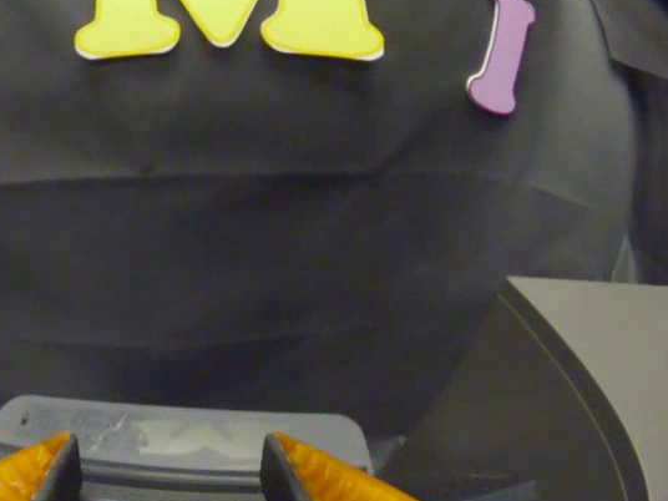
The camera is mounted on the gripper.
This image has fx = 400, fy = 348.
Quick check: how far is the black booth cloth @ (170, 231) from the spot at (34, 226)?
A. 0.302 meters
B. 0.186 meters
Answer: B.
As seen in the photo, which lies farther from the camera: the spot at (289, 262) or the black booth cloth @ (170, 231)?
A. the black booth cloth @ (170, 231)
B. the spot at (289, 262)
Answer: B.
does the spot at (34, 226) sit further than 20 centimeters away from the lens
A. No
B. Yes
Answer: B.
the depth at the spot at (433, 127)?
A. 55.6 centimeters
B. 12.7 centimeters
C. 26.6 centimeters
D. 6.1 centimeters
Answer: A.
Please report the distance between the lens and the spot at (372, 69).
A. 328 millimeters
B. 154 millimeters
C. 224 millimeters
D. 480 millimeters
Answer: D.
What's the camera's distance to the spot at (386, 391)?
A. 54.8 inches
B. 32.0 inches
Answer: B.
